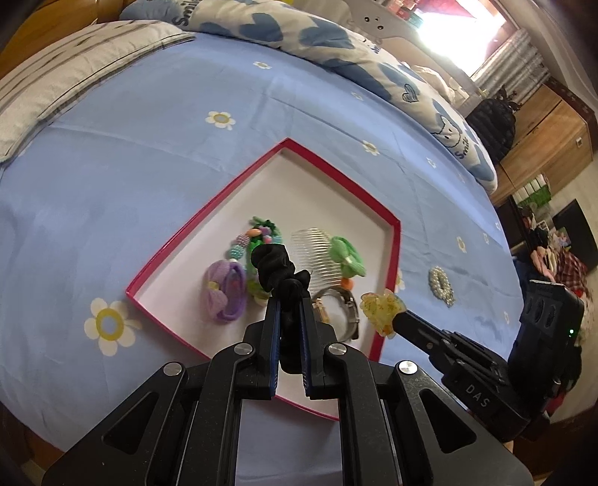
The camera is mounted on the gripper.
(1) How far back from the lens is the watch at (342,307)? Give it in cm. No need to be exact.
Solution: Approximately 24 centimeters.
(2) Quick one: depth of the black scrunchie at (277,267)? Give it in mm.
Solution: Approximately 130 millimeters.
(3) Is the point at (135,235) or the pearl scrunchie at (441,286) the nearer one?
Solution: The point at (135,235).
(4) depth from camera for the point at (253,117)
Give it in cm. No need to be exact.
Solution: Approximately 33 centimeters.
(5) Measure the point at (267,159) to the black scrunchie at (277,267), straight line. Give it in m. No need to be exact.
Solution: Approximately 0.20 meters.
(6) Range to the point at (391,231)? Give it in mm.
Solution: Approximately 327 millimeters.
